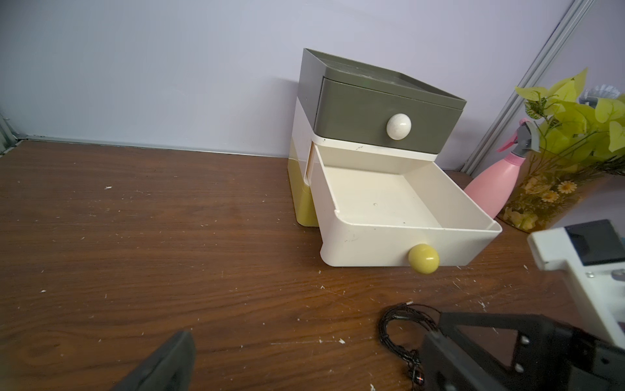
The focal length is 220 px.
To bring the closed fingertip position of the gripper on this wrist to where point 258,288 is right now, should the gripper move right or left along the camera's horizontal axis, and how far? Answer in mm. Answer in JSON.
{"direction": "left", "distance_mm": 67}

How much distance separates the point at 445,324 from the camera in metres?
0.22

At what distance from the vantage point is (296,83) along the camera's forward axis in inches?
19.09

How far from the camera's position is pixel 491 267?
405 mm

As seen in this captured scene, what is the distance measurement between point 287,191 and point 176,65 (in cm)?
30.3

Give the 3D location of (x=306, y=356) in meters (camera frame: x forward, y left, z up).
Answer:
(0.226, 0.006, -0.138)

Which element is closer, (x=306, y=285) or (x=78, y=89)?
(x=306, y=285)

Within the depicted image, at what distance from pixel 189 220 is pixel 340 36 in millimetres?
441

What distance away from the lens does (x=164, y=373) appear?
75 millimetres

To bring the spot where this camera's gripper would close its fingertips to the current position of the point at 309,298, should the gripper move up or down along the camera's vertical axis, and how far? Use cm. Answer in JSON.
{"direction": "down", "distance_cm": 5.0}

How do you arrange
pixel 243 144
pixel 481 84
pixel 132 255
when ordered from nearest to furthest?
pixel 132 255
pixel 243 144
pixel 481 84

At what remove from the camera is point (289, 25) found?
42.0 centimetres

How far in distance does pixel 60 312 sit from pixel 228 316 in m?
0.15

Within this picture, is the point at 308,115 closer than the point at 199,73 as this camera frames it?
Yes

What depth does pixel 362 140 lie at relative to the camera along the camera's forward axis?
294 millimetres

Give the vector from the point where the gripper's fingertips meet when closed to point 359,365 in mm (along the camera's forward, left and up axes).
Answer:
(135, -49, -98)

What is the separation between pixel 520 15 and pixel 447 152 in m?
0.33

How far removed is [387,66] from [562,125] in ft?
1.21

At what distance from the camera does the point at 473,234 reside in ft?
0.77

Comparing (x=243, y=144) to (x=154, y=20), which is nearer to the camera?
(x=154, y=20)

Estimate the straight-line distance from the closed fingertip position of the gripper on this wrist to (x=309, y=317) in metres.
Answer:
0.17

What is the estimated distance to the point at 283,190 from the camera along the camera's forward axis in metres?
0.44

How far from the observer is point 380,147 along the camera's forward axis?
1.002ft

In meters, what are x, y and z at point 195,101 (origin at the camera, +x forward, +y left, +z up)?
(0.456, 0.244, 0.216)

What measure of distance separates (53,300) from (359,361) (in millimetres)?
314

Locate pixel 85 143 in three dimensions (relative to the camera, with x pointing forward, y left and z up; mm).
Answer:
(445, 462, 132)

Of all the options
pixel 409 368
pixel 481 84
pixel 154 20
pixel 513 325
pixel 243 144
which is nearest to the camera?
pixel 513 325
